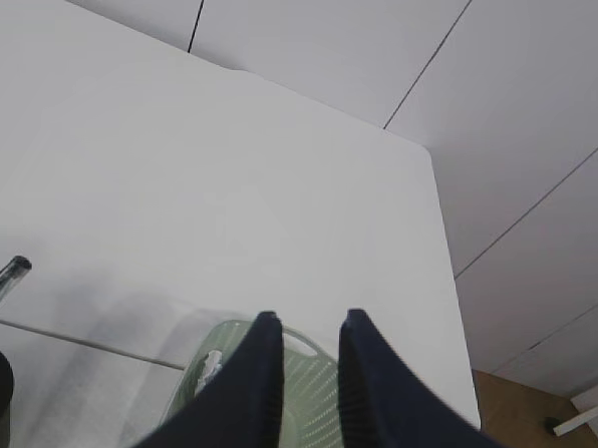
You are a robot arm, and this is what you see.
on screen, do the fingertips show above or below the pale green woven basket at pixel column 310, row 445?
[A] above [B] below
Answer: A
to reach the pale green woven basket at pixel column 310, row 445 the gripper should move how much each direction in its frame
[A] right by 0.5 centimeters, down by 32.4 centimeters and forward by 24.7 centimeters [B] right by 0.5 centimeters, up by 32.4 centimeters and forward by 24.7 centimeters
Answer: A
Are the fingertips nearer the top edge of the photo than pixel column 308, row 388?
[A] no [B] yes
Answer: B
